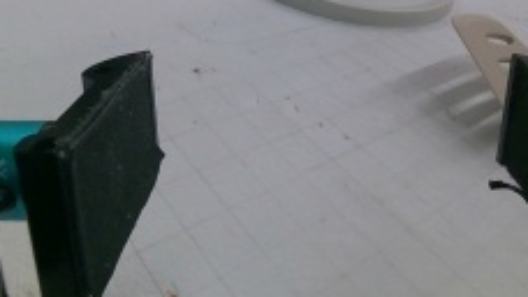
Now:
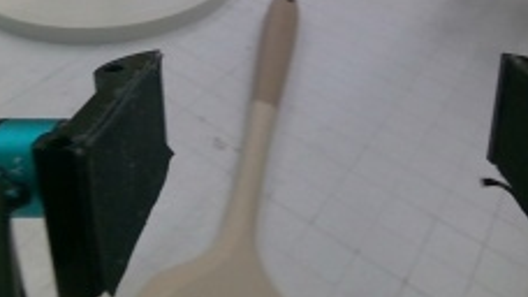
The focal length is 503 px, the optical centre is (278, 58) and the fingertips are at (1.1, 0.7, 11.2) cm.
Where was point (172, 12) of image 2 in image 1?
[402, 10]
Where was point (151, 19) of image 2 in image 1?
[385, 10]
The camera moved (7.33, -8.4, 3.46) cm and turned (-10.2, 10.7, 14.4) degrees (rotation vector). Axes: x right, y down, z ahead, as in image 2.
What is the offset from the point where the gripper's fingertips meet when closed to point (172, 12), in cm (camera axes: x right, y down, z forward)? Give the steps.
Match in image 1: (402, 10)
Lens distortion: small
Corrected for the turn = (402, 10) rotated by (10.2, -10.7, -14.4) degrees = (282, -98)
Disparity in x = 282 - 172 = 110 px
Pixels from centre = 282 - 278 = 4 px
Depth = (focal length * move right - pixels from centre * move ahead) / disparity = (503 * 7.33 - 4 * 3.46) / 110 = (3686.99 - 13.84) / 110 = 3673.15 / 110 = 33.4 cm
Right of the camera = (x - centre x) * depth / focal length = (172 - 278) * 33.4 / 503 = -7.0 cm
Down from the camera = (y - centre y) * depth / focal length = (12 - 58) * 33.4 / 503 = -3.1 cm
Offset = (right, down, depth) - fingertips = (-7.0, -3.1, 33.4) - (1.1, 0.7, 11.2) = (-8.1, -3.8, 22.2) cm
Is that point where the fingertips would close? no
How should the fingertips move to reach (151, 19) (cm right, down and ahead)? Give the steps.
Match in image 1: (385, 10)
Lens distortion: small
Corrected for the turn = (385, 10) rotated by (10.2, -10.7, -14.4) degrees = (266, -94)
Disparity in x = 266 - 151 = 115 px
Pixels from centre = 266 - 278 = -12 px
Depth = (focal length * move right - pixels from centre * move ahead) / disparity = (503 * 7.33 - (-12) * 3.46) / 115 = (3686.99 - (-41.52)) / 115 = 3728.51 / 115 = 32.4 cm
Right of the camera = (x - centre x) * depth / focal length = (151 - 278) * 32.4 / 503 = -8.2 cm
Down from the camera = (y - centre y) * depth / focal length = (19 - 58) * 32.4 / 503 = -2.5 cm
Offset = (right, down, depth) - fingertips = (-8.2, -2.5, 32.4) - (1.1, 0.7, 11.2) = (-9.3, -3.2, 21.2) cm
Is that point where the fingertips would close? no
